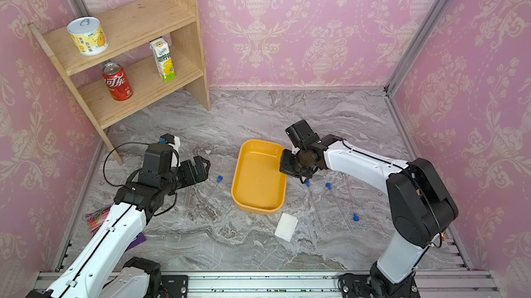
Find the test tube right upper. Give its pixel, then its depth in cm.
(328, 185), 95.2 cm
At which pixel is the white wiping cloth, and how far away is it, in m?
(287, 224), 0.863 m
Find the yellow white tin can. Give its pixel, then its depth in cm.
(87, 33), 67.2 cm
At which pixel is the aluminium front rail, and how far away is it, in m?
(206, 290), 0.768 m
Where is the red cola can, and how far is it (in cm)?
(114, 74), 82.1 cm
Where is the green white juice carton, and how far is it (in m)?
(160, 48), 0.867 m
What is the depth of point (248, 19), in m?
1.00
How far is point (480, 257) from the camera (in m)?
0.81
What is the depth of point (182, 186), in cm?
72.6
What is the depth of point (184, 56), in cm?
103.8
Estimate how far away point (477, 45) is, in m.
0.82
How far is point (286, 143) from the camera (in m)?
1.06
